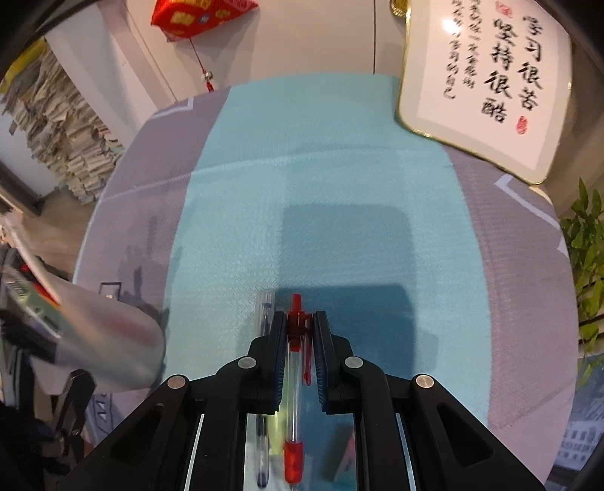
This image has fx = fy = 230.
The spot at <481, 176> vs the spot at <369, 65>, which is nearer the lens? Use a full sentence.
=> Comparing the spot at <481, 176> and the spot at <369, 65>, the smaller distance from the camera belongs to the spot at <481, 176>.
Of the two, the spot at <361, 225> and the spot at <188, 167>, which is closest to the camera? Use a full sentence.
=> For the spot at <361, 225> versus the spot at <188, 167>, closer to the camera is the spot at <361, 225>.
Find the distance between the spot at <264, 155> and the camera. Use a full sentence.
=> Relative to the camera, the spot at <264, 155> sits at a depth of 20.0 cm.
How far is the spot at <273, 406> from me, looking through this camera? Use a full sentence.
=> The depth of the spot at <273, 406> is 6.6 cm.
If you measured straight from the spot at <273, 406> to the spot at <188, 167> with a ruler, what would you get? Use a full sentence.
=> Going straight from the spot at <273, 406> to the spot at <188, 167> covers 23.5 cm.
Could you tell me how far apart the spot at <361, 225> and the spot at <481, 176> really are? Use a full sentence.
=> The actual distance between the spot at <361, 225> and the spot at <481, 176> is close to 14.1 cm.
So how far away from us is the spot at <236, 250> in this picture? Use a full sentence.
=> The distance from the camera to the spot at <236, 250> is 16.8 cm.
